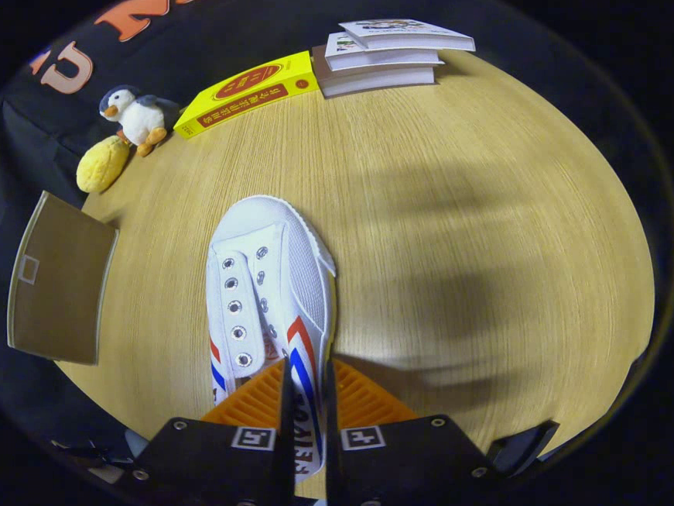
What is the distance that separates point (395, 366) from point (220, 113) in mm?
438

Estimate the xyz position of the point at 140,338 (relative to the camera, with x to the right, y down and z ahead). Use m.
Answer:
(-0.214, 0.108, 0.203)

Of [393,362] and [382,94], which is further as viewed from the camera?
[382,94]

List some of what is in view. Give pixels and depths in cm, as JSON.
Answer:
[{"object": "desk", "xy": [463, 226], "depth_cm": 16.5}]

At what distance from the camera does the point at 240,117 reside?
0.323 m

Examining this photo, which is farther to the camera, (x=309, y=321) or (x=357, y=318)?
(x=357, y=318)

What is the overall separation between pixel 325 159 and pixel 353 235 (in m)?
0.100

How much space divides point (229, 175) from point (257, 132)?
3.37 inches

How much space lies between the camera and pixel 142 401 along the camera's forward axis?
16.7cm

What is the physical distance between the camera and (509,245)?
0.490 ft

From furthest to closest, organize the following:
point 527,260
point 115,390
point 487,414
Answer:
point 115,390 > point 527,260 > point 487,414

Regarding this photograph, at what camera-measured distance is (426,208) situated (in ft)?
0.585

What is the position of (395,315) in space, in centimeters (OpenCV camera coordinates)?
(3.8, 4.5, 15.3)

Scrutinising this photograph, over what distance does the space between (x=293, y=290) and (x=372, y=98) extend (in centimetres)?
27.7

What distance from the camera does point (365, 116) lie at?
0.242 meters

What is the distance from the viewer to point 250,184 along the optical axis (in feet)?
0.794

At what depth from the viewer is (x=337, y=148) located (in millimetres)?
230

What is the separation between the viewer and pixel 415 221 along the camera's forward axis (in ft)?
0.579
